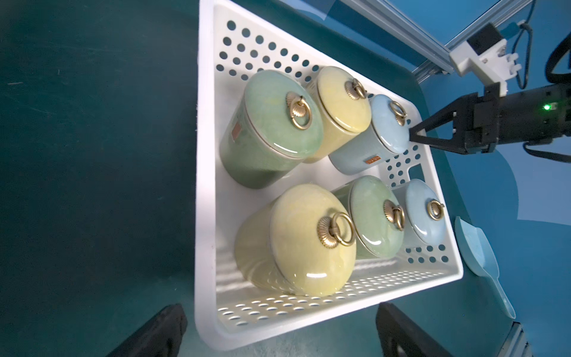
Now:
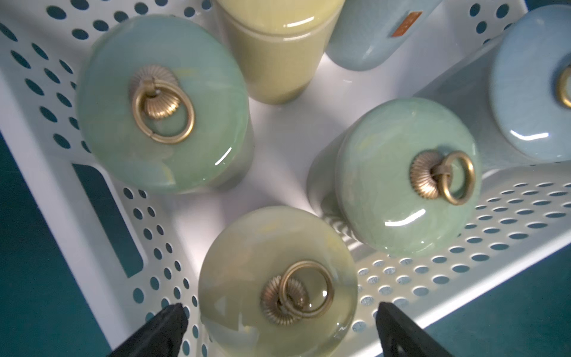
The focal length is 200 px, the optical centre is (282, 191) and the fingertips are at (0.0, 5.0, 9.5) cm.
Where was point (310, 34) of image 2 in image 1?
[345, 132]
